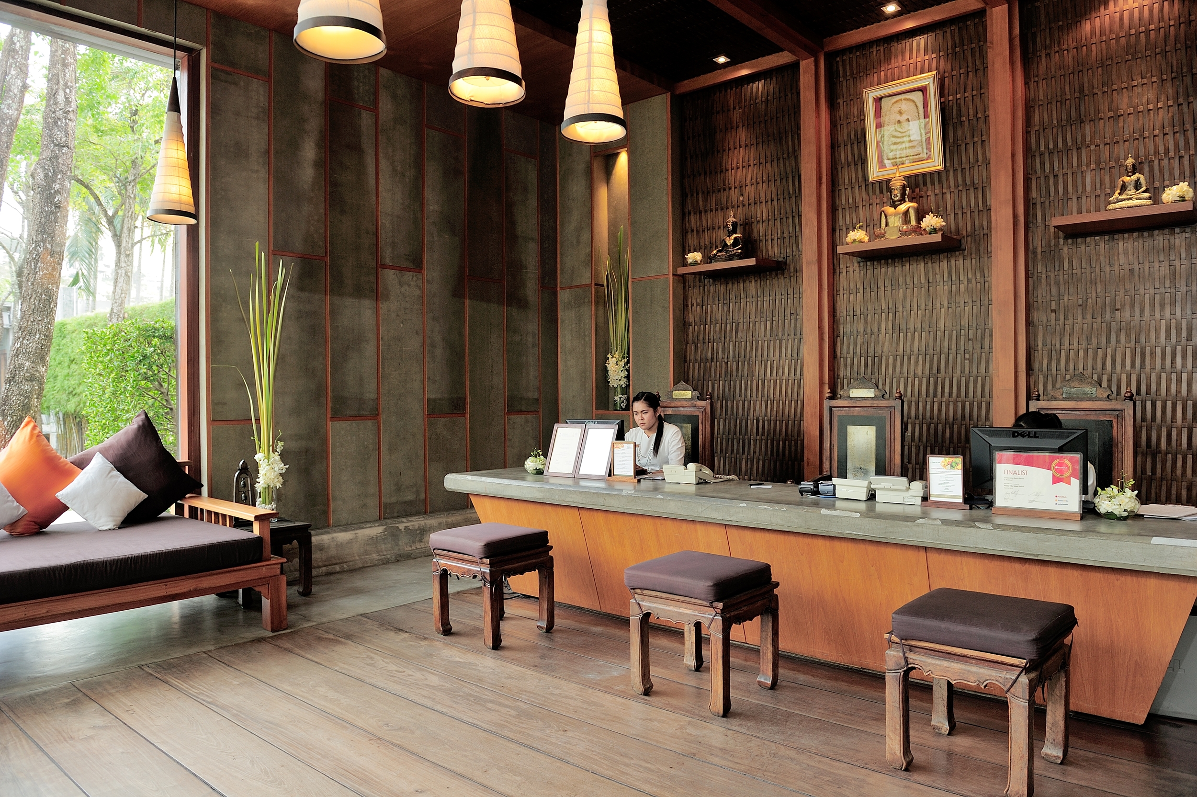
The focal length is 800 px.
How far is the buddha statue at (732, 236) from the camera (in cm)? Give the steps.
Edges: (733, 213), (710, 262)
True size ≈ 40.8 cm
Apparent size = sqrt((733 - 710)^2 + (262 - 213)^2) = 54 px
Distance from the camera = focal length * true size / apparent size = 800 * 40.8 / 54 = 604.4 cm
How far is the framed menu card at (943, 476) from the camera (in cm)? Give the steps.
Edges: (945, 455), (945, 501)
True size ≈ 19.1 cm
Apparent size = 501 - 455 = 46 px
Distance from the camera = focal length * true size / apparent size = 800 * 19.1 / 46 = 332.2 cm
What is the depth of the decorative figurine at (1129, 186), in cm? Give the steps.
Edges: (1129, 155), (1129, 207)
True size ≈ 28.8 cm
Apparent size = 207 - 155 = 52 px
Distance from the camera = focal length * true size / apparent size = 800 * 28.8 / 52 = 443.1 cm
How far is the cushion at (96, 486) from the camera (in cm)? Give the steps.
Edges: (78, 475), (125, 517)
True size ≈ 33.6 cm
Apparent size = sqrt((125 - 78)^2 + (517 - 475)^2) = 63 px
Distance from the camera = focal length * true size / apparent size = 800 * 33.6 / 63 = 426.7 cm
